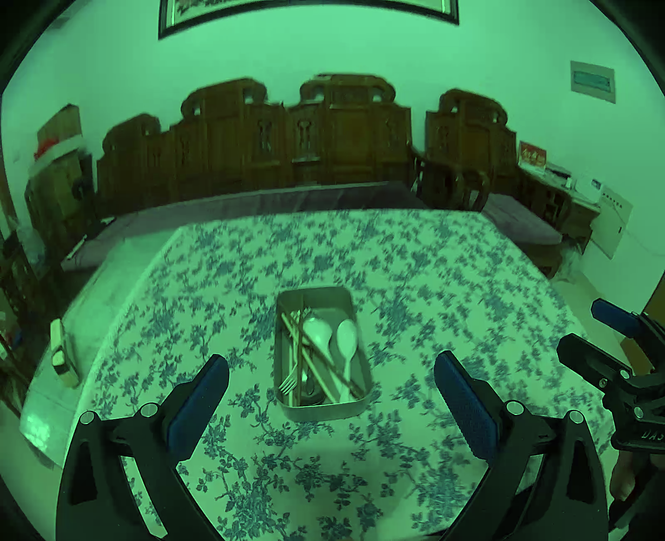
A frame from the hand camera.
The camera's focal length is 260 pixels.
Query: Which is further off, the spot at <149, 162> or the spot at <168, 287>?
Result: The spot at <149, 162>.
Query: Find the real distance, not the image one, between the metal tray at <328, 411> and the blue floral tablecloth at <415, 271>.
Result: Around 37.1 cm.
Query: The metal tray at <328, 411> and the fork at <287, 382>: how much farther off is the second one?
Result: I'd say 5.2 cm.
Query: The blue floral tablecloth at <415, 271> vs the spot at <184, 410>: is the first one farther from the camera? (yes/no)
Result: Yes
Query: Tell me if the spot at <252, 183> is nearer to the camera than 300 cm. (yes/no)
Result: Yes
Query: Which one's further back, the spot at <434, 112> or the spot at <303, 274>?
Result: Farther: the spot at <434, 112>
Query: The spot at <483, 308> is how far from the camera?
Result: It's 45.0 cm away.
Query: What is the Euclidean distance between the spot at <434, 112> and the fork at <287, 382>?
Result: Roughly 154.7 cm in a straight line.
